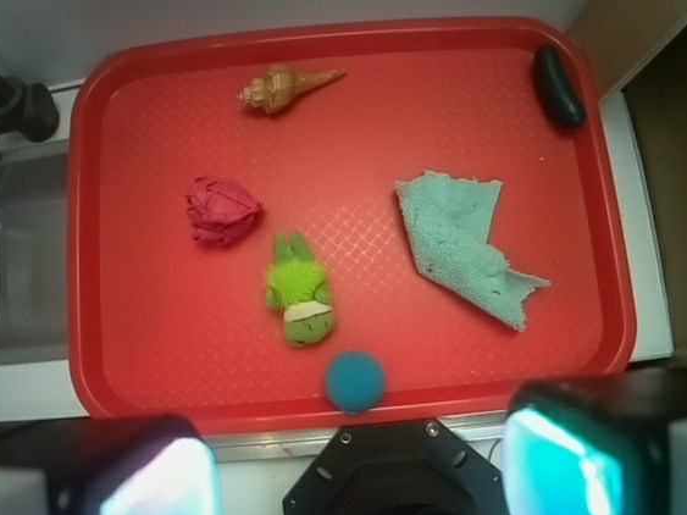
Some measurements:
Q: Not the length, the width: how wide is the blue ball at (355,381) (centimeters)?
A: around 4.1 cm
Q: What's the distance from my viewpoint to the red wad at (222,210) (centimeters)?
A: around 27.4 cm
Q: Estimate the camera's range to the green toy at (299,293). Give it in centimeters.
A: around 27.3 cm
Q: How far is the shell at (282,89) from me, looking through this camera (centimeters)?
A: around 30.2 cm
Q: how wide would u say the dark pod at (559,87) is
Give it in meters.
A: around 0.024 m
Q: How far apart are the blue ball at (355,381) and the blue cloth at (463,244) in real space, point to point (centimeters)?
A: around 12.2 cm
